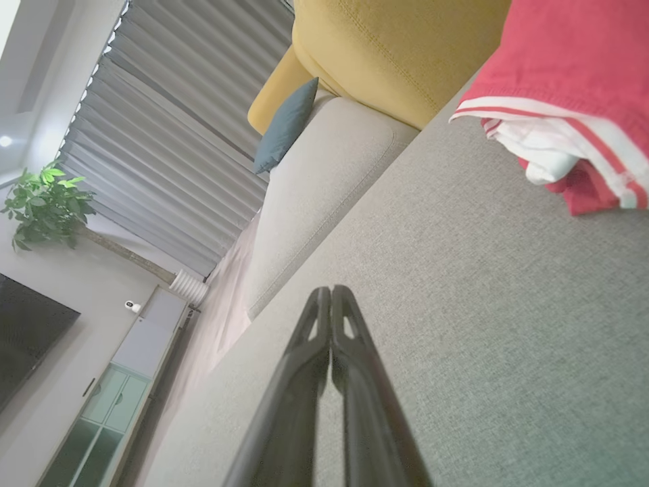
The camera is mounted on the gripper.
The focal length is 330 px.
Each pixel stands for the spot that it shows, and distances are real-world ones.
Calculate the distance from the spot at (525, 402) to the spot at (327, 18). 58.0 centimetres
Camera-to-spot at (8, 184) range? 332.5 centimetres
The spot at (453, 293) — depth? 21.5 centimetres
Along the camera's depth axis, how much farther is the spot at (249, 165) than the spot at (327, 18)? 326.2 centimetres
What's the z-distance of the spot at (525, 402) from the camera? 14.9 centimetres
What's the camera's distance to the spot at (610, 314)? 14.1 centimetres
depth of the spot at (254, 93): 353.2 centimetres
